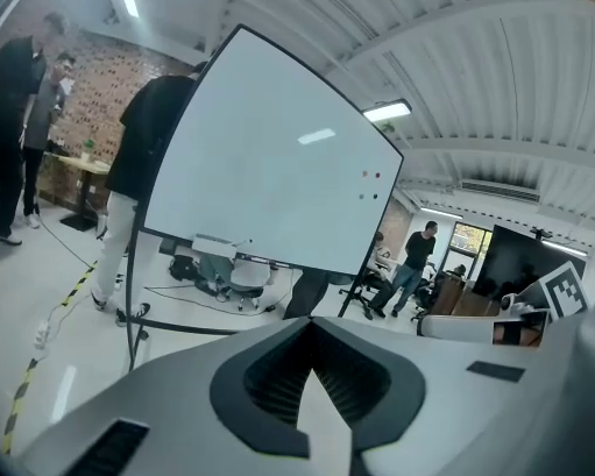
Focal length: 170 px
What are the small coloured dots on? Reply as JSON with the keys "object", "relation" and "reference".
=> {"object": "small coloured dots", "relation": "on", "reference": "whiteboard"}
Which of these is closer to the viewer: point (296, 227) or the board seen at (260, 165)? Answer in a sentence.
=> The nearer one is the board seen at (260, 165).
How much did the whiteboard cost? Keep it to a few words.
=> Can't tell from the photo.
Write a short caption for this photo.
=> A gripper facing a whiteboard in a busy workspace
